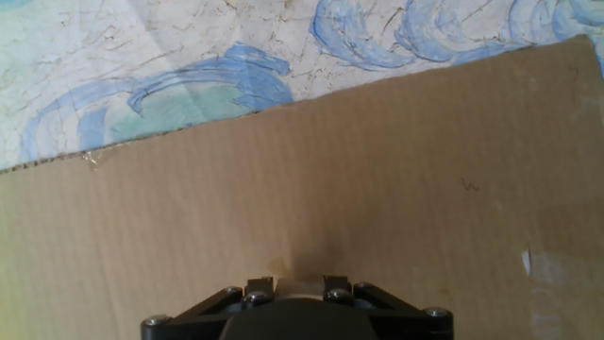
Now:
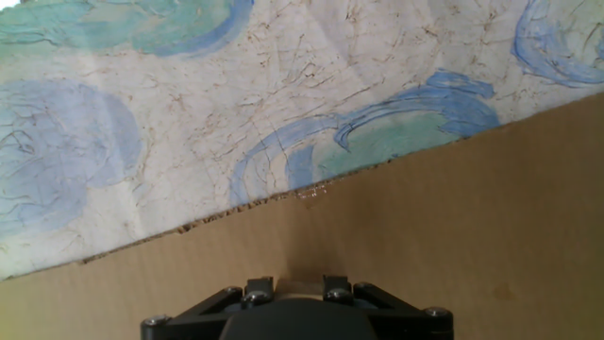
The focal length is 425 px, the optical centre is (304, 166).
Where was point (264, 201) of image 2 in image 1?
[51, 160]
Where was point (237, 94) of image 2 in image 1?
[35, 52]
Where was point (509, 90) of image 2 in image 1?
[304, 68]
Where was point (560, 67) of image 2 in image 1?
[357, 49]
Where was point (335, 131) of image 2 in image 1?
[129, 95]
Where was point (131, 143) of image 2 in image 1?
out of view
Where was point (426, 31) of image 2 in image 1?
[226, 3]
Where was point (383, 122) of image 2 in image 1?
[178, 90]
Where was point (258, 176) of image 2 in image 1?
[49, 134]
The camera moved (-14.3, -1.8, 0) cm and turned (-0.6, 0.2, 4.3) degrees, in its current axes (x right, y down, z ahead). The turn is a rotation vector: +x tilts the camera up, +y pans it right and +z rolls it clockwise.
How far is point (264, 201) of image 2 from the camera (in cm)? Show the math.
Match in image 1: (51, 160)
Lens distortion: small
With the camera's turn undone = (51, 160) rotated by (0.6, -0.2, -4.3) degrees = (49, 175)
Disparity in x = 49 - 264 = -215 px
Pixels from centre = 49 - 304 = -255 px
Depth = (focal length * move right - pixels from centre * move ahead) / disparity = (425 * (-14.3) - (-255) * 0) / (-215) = (-6077.5 - 0) / (-215) = -6077.5 / (-215) = 28.3 cm
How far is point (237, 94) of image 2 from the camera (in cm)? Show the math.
Match in image 1: (35, 52)
Lens distortion: small
With the camera's turn undone = (35, 52) rotated by (0.6, -0.2, -4.3) degrees = (24, 68)
Disparity in x = 24 - 237 = -213 px
Pixels from centre = 24 - 304 = -280 px
Depth = (focal length * move right - pixels from centre * move ahead) / disparity = (425 * (-14.3) - (-280) * 0) / (-213) = (-6077.5 - 0) / (-213) = -6077.5 / (-213) = 28.5 cm
